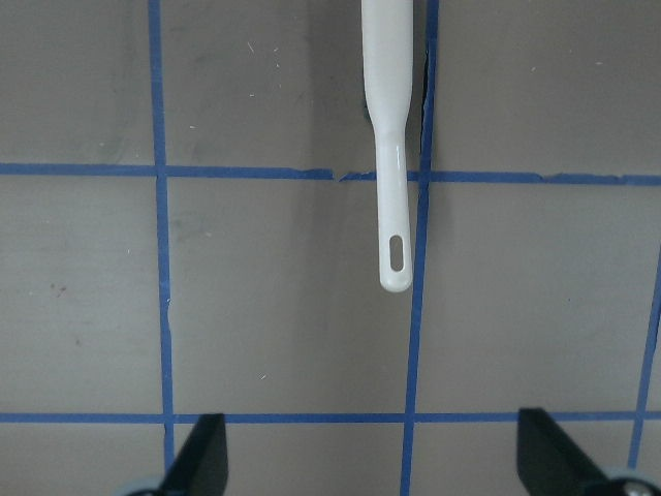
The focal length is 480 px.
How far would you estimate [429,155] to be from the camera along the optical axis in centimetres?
43.2

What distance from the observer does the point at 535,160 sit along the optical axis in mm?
437

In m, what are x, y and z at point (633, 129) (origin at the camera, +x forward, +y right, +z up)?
(0.436, 0.276, 0.110)

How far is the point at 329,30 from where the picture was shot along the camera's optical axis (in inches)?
16.15

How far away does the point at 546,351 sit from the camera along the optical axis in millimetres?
472

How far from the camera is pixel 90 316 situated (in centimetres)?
44.6

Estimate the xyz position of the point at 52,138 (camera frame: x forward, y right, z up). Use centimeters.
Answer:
(41.6, -24.4, 9.7)

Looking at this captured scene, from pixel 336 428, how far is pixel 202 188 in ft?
0.874

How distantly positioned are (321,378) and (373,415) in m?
0.065

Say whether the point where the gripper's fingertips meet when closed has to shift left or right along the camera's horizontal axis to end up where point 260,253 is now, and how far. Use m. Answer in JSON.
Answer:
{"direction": "left", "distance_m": 0.078}

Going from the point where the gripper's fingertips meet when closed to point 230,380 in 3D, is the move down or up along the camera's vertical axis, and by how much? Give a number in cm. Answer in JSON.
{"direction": "down", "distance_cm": 6.9}

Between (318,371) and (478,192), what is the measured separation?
0.227 metres

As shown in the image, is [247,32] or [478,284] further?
[478,284]

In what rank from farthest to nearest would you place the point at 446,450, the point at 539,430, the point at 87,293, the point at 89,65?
the point at 446,450
the point at 87,293
the point at 89,65
the point at 539,430

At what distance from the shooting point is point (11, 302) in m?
0.441

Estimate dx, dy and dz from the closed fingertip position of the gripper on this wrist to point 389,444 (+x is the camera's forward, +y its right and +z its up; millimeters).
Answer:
(323, 46, -139)

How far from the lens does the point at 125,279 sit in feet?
1.449

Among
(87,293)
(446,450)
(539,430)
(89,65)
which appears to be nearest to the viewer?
(539,430)

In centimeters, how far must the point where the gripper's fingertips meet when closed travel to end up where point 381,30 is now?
30.1

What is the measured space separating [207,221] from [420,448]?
0.310 m

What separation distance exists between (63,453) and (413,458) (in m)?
0.349

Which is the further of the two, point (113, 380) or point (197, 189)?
point (113, 380)

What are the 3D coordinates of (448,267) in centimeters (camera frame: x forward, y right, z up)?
(45.2, 11.0, -1.6)

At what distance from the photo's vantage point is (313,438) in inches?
18.86

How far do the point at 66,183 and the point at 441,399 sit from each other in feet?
1.330

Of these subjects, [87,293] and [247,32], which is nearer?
[247,32]

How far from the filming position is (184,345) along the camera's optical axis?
455 millimetres
